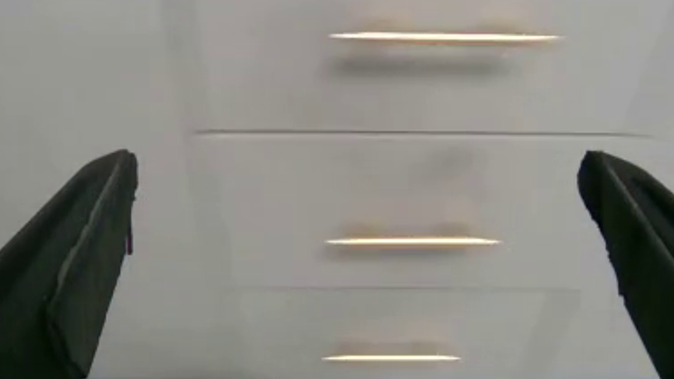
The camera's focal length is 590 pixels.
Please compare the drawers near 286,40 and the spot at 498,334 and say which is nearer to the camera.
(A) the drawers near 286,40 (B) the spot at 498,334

(A)

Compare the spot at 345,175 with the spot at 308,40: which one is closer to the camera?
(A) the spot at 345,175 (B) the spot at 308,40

(B)

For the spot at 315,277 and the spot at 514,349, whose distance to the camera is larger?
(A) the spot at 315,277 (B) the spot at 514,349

(B)

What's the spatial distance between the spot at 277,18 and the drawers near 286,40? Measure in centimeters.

2.0cm

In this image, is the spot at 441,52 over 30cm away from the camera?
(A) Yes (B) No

(A)

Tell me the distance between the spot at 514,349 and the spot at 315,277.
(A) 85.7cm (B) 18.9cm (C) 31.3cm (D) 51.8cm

(C)

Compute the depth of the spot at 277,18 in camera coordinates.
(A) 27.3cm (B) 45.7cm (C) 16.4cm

(B)

